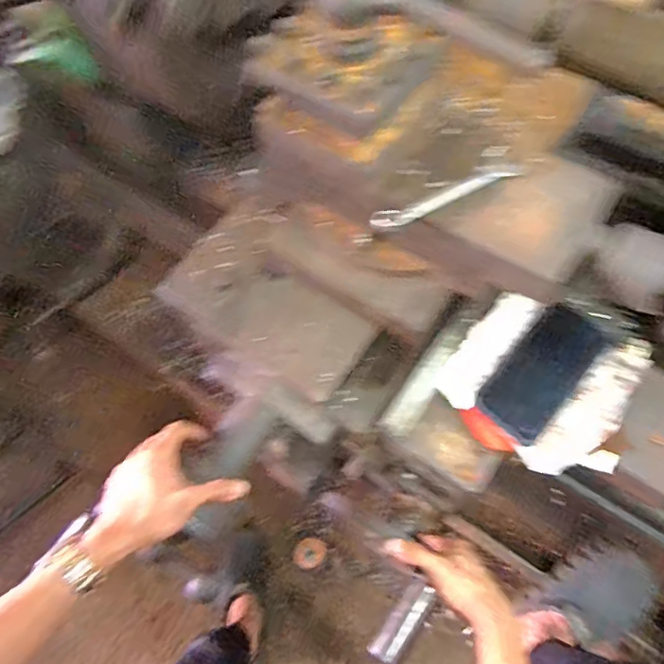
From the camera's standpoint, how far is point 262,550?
1364 millimetres

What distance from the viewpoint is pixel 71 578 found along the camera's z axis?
44.4 cm

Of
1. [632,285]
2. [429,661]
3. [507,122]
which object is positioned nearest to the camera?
[632,285]

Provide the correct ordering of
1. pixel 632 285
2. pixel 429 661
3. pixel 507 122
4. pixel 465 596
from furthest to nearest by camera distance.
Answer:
pixel 429 661 → pixel 507 122 → pixel 465 596 → pixel 632 285

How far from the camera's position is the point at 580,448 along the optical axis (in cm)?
56.0

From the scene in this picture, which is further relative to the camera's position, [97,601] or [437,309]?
[97,601]

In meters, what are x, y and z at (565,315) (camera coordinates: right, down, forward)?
(0.263, -0.019, 0.625)

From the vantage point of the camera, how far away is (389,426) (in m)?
0.563

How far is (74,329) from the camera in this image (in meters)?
1.395

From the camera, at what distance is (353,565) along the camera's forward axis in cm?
130.5

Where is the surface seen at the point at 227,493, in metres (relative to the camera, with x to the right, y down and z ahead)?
(-0.098, 0.151, 0.518)

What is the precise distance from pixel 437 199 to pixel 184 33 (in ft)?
1.139

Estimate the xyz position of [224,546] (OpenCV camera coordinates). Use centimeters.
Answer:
(-26.4, 52.7, 136.2)

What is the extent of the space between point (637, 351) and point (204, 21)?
594 millimetres

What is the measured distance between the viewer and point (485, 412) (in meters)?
0.580

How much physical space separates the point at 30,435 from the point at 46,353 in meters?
0.246

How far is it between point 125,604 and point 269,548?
35.4cm

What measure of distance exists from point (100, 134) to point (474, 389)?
31.50 inches

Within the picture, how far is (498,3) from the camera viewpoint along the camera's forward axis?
24.03 inches

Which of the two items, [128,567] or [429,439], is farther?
[128,567]

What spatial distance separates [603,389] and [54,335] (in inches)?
49.48

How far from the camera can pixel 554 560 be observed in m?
0.936
